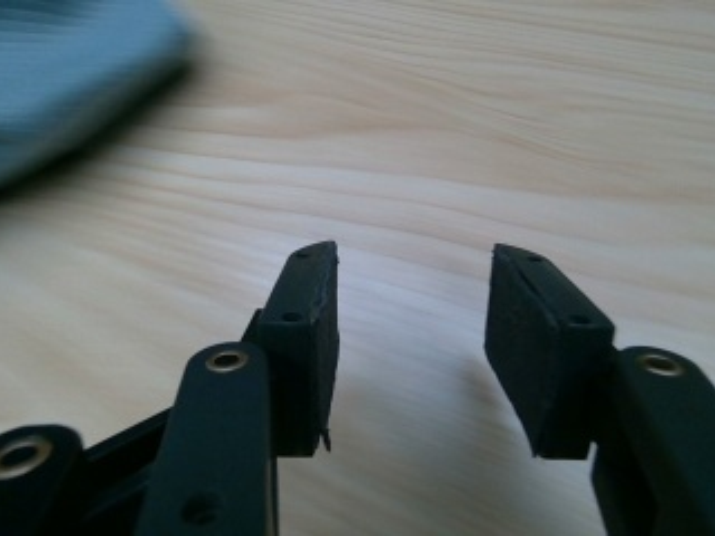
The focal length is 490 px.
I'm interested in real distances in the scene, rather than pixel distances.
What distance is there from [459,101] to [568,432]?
12.7 cm

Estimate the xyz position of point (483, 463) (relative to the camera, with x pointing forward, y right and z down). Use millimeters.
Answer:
(106, 28, 43)

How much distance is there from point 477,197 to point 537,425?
8.5 centimetres

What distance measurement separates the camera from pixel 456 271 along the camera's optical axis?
13.3 cm

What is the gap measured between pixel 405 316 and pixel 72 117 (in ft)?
0.426

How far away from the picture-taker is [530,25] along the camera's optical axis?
189 millimetres

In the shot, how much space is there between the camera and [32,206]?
163 millimetres

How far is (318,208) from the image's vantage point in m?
0.150

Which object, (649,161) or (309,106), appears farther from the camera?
(309,106)

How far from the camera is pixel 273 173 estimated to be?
0.160 m

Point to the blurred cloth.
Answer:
(12, 65)

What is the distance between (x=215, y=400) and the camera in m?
0.061

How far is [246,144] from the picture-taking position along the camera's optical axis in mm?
168

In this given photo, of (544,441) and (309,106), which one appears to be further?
(309,106)

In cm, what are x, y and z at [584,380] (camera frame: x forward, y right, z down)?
(7.1, 3.4, 1.7)

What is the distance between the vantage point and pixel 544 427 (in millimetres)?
74

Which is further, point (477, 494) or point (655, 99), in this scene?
point (655, 99)

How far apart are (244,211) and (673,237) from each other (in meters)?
0.125
